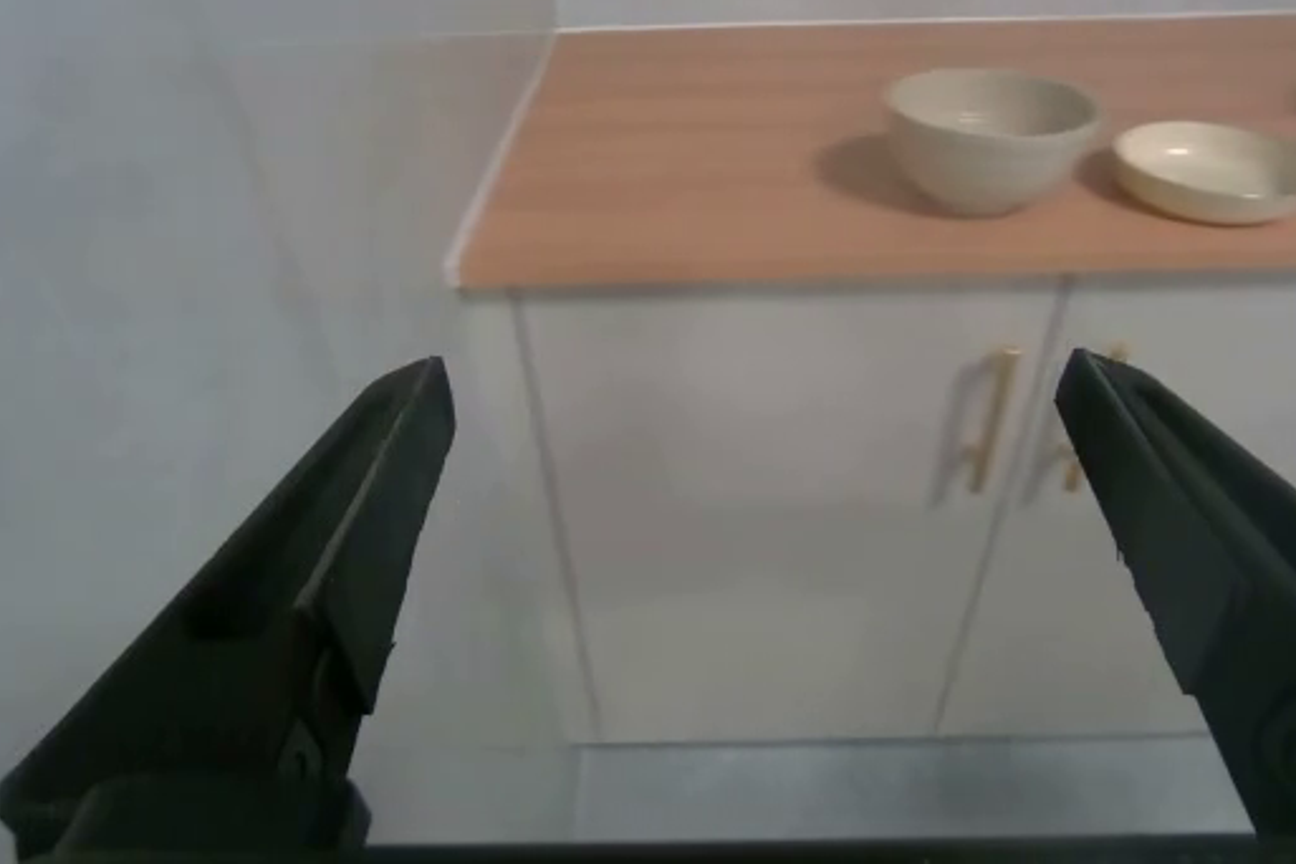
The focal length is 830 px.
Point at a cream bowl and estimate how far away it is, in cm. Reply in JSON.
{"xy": [989, 140], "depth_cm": 50.8}
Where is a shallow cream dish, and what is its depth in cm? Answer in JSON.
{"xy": [1221, 168], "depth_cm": 62.5}
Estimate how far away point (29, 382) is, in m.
0.196
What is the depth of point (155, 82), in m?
0.233
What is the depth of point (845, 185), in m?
0.600
